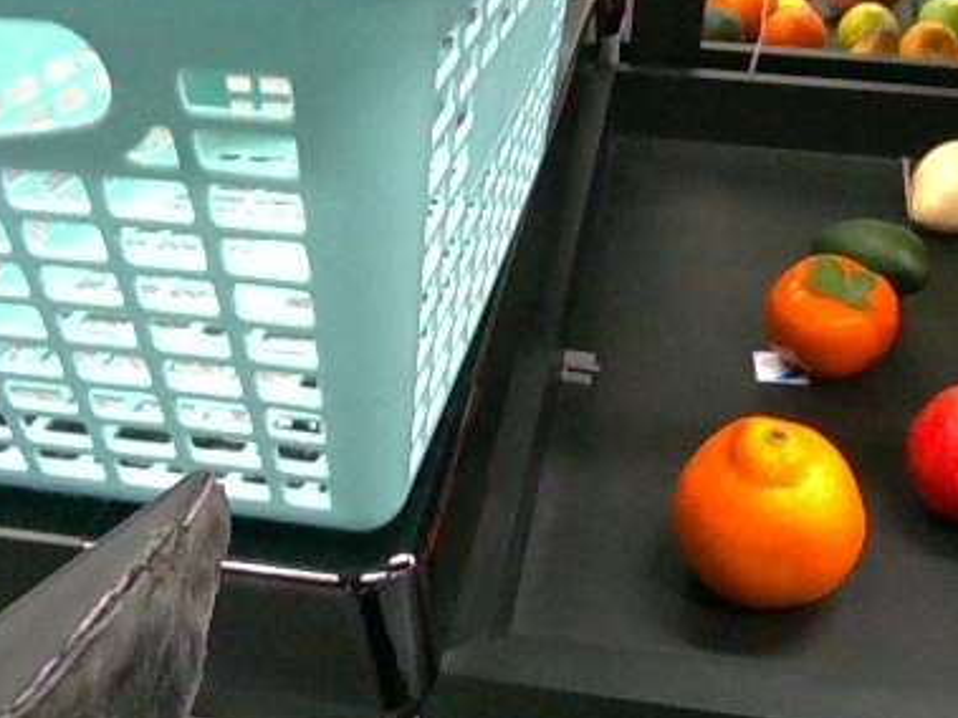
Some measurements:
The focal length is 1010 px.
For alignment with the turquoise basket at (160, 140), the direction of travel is left.
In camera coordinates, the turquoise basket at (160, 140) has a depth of 229 mm.
